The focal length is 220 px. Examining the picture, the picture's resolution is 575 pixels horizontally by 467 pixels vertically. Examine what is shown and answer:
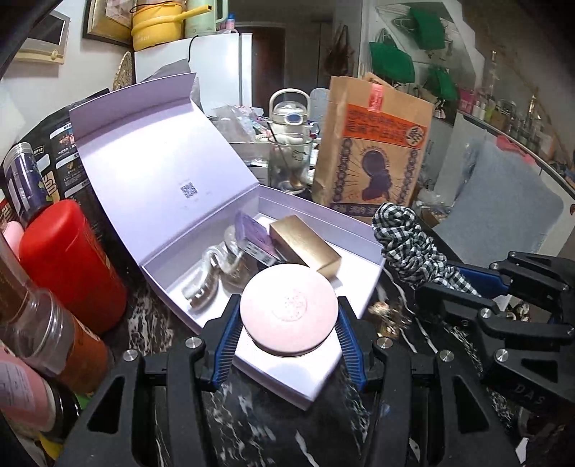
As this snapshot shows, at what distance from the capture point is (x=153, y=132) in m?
0.256

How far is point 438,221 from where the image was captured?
4.124 feet

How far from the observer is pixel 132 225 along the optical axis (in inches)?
8.43

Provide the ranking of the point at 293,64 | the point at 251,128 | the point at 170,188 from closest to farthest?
the point at 170,188, the point at 251,128, the point at 293,64

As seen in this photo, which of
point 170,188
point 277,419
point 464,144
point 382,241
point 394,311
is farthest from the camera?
point 464,144

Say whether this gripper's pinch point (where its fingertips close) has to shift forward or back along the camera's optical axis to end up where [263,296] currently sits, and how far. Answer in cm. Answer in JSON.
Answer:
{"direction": "back", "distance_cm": 2.3}

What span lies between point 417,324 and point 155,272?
0.328 meters

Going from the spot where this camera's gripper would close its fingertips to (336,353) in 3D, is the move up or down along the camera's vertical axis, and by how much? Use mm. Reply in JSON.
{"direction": "down", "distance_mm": 81}

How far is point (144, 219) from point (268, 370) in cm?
22.1

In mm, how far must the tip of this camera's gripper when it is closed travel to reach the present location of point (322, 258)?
133

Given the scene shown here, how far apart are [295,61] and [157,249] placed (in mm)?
3671

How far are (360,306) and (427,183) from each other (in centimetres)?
185.2

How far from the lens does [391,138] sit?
0.259 metres

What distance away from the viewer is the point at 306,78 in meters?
2.560

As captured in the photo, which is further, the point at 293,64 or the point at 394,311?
the point at 293,64

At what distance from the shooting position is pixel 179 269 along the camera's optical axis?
264 mm

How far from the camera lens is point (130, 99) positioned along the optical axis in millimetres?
213

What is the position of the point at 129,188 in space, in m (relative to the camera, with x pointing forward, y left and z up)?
(0.221, 0.198, 0.070)

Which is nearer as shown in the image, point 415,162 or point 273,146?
point 415,162

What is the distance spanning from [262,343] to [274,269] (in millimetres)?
40

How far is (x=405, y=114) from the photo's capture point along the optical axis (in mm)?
232

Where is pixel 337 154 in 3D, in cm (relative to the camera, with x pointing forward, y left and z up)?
(27.4, -6.8, 11.9)

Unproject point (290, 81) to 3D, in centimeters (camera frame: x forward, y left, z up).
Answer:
(286.3, -6.5, 261.0)

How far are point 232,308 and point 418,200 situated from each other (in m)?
1.714

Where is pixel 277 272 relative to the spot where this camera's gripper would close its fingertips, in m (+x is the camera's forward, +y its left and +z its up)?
(-0.014, 0.005, 0.019)

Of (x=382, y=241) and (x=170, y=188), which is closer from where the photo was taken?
(x=382, y=241)

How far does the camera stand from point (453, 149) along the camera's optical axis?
3.918 feet
